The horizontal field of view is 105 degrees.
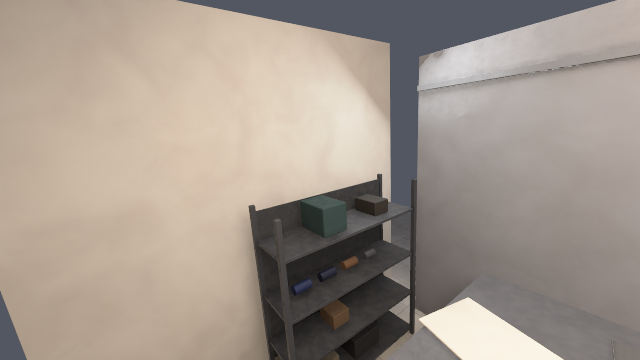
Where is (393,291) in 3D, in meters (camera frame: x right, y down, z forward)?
(0.592, 0.898, 2.008)

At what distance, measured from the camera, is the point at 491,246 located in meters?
1.718

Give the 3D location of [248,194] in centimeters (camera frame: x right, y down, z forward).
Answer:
(-45.9, 9.3, 160.2)

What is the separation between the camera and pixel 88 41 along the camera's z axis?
108.1cm

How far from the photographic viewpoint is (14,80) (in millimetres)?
975

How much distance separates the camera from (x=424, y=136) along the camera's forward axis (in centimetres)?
196.9

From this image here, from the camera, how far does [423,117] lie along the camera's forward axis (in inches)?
76.66

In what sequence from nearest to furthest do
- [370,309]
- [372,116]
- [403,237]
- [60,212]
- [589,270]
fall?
[60,212], [589,270], [370,309], [372,116], [403,237]

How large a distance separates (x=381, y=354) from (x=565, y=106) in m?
1.998

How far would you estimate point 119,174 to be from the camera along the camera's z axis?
47.41 inches

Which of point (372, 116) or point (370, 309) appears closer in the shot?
point (370, 309)

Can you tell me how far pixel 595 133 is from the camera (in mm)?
1237

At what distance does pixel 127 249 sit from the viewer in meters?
1.263

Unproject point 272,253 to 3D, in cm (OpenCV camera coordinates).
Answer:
(-25.1, 38.9, 131.9)

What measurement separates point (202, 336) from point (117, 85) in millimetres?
1479

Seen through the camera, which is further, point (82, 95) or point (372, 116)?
point (372, 116)

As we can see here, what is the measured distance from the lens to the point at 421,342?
1.146m

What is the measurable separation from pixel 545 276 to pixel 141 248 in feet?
7.574

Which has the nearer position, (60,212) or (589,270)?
(60,212)

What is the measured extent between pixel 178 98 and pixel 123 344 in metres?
1.321

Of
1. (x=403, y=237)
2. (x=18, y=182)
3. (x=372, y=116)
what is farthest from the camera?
(x=403, y=237)

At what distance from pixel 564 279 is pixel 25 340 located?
2.718m

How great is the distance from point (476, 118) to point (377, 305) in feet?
4.895
